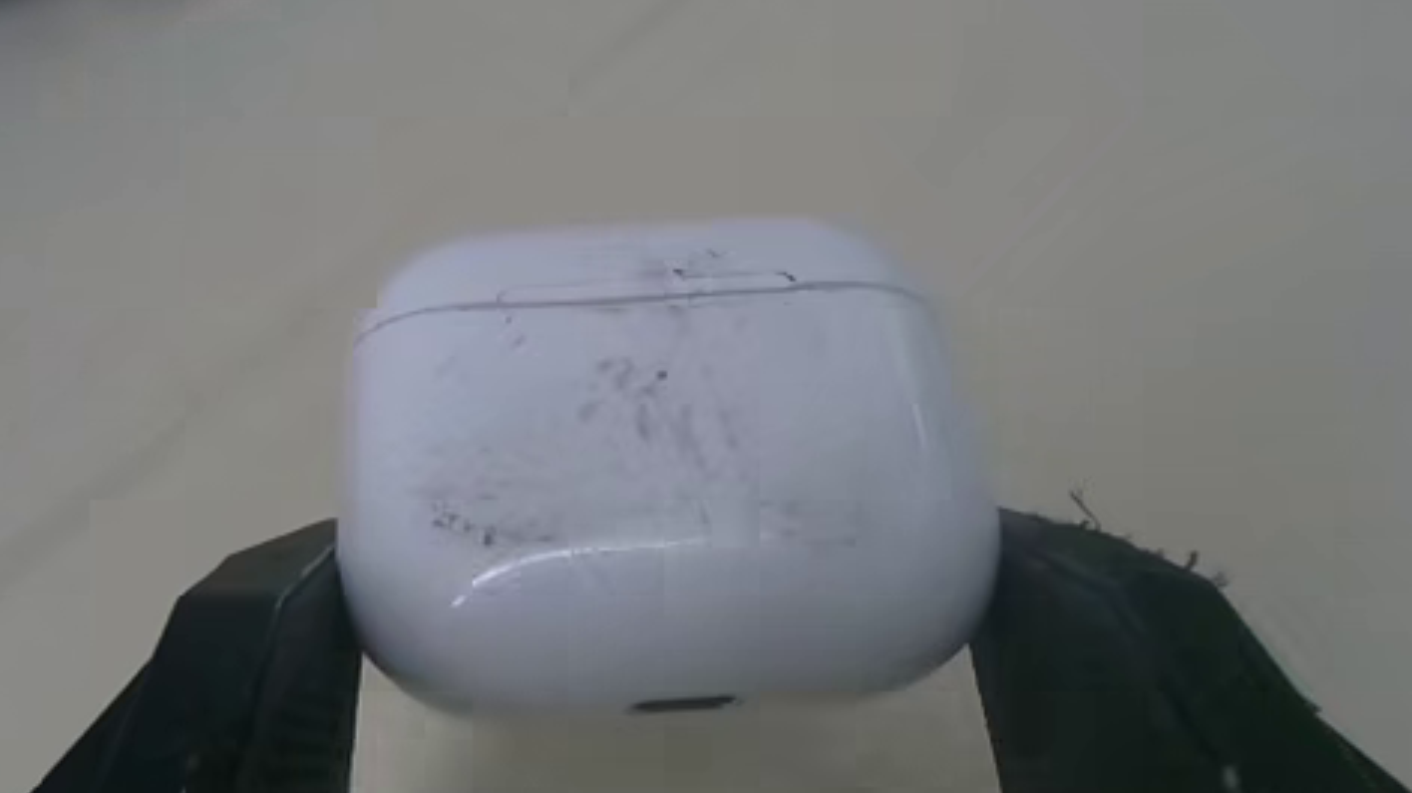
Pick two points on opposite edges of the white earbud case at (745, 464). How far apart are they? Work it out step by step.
Physical size ~ 4.8 cm
Edge pixels: (345, 480), (978, 455)
Apparent size = sqrt((978 - 345)**2 + (480 - 455)**2) = 633 px
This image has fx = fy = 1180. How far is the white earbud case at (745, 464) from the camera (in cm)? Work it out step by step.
Distance = focal length * physical size / apparent size = 1180 * 4.8 / 633 = 8.9 cm
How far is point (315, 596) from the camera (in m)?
0.086
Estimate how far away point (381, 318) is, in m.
0.095
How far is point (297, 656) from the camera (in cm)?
8.0
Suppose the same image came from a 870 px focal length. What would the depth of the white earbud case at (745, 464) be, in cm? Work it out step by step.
Distance = focal length * physical size / apparent size = 870 * 4.8 / 633 = 6.6 cm
